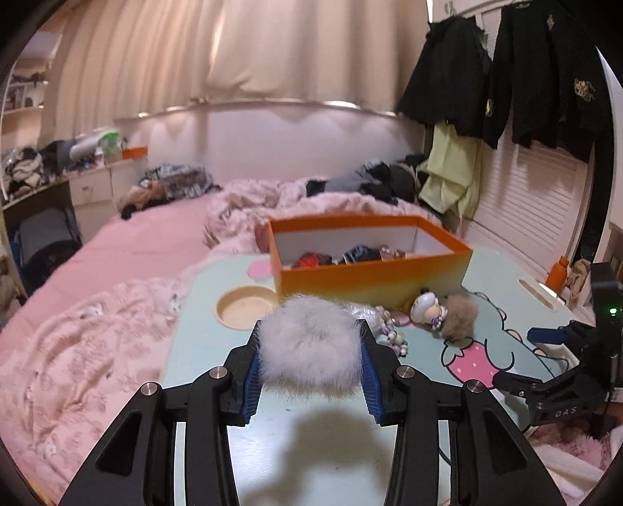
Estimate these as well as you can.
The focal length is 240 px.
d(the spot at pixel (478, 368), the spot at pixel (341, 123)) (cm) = 145.5
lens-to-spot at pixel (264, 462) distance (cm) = 11.7
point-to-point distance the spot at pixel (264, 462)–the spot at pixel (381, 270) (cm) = 19.0
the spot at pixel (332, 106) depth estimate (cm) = 121.4
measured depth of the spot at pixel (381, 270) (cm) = 22.1
